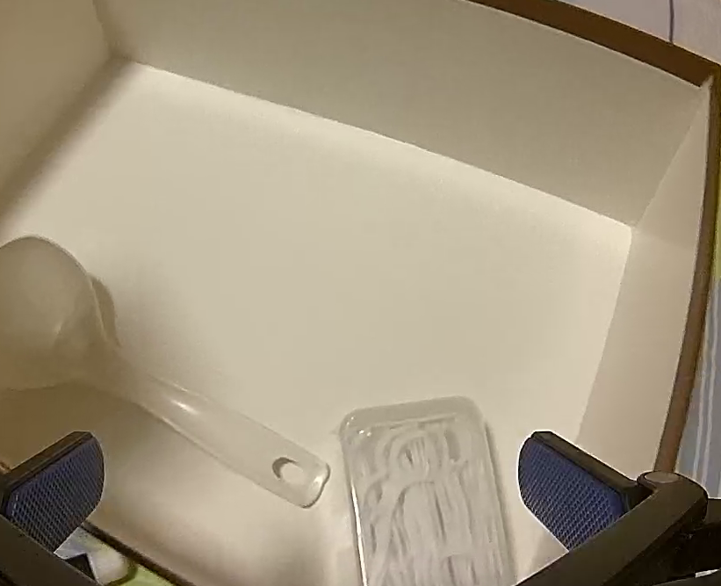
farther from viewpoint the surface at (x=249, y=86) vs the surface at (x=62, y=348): The surface at (x=249, y=86).
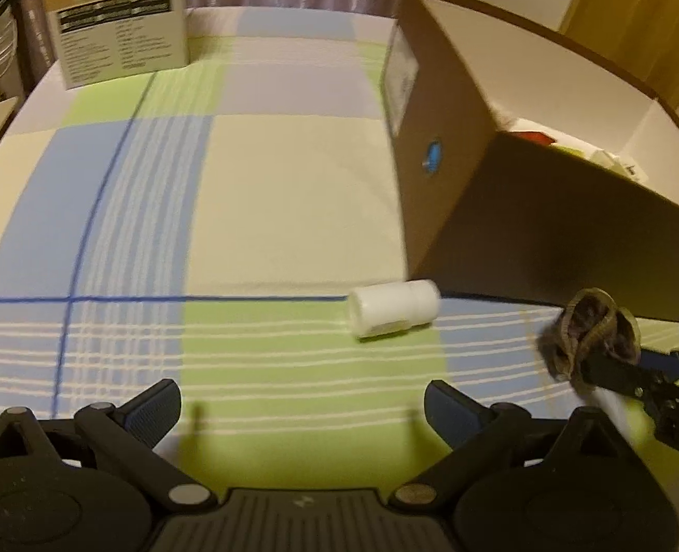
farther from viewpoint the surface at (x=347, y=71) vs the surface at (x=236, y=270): The surface at (x=347, y=71).
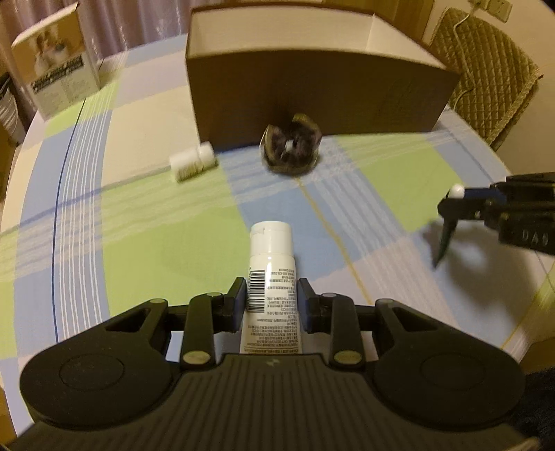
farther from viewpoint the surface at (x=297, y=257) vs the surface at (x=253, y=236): The surface at (x=297, y=257).
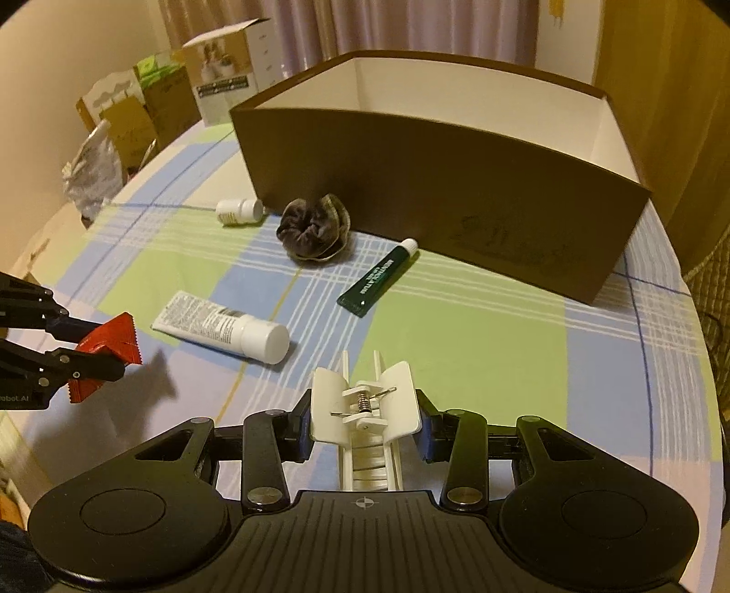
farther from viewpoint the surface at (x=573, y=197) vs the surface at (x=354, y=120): The surface at (x=354, y=120).
